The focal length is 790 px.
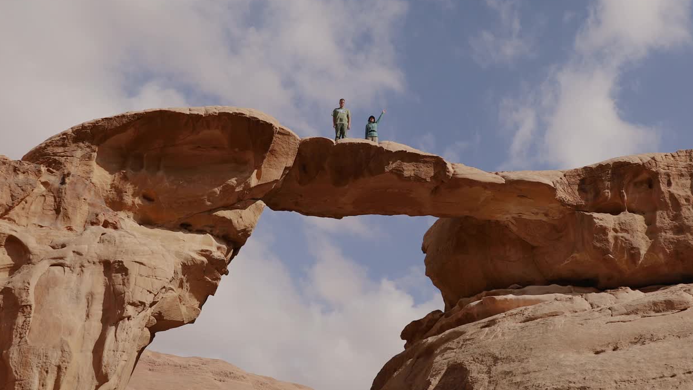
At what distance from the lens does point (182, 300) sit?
1225 cm

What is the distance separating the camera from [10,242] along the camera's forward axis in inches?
440

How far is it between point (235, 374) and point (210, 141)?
1312 cm

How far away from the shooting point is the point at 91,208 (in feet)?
38.9

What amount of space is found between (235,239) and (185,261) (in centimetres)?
127

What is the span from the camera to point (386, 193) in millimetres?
13964

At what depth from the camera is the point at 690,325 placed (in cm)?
1015

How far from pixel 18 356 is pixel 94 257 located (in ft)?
5.57

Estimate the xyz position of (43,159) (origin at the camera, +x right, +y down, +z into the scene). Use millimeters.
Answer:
(-4634, -549, 12021)

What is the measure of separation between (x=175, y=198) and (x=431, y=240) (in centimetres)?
595

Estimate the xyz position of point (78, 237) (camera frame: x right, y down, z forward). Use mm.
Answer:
(-3866, 615, 11371)

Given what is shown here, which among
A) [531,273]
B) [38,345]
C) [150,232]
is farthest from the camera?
[531,273]

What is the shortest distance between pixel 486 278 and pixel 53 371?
8013 mm

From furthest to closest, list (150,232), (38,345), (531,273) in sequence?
(531,273) > (150,232) > (38,345)

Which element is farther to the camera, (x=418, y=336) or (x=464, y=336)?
(x=418, y=336)

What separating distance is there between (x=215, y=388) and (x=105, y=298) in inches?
471

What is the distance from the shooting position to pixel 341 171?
1358 cm

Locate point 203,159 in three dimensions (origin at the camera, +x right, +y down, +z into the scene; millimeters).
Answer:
(-2369, -594, 13006)

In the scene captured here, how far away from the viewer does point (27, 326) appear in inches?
411

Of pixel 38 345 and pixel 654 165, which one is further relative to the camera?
pixel 654 165

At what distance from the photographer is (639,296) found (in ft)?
40.9

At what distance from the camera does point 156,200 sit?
12.7 meters

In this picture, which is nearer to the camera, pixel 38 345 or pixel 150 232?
pixel 38 345
